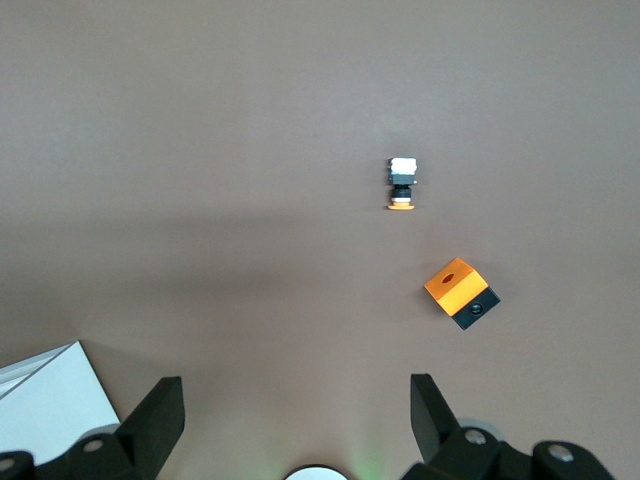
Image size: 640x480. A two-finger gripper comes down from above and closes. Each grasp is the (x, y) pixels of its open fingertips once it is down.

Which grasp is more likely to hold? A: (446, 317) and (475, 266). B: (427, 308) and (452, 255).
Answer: A

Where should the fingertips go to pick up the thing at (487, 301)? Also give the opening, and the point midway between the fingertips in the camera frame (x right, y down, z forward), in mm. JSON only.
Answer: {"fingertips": [[439, 312], [484, 274]], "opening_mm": 90, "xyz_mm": [214, 81, 596]}

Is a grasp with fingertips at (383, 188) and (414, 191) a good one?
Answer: Yes

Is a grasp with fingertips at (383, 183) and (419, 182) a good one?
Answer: Yes

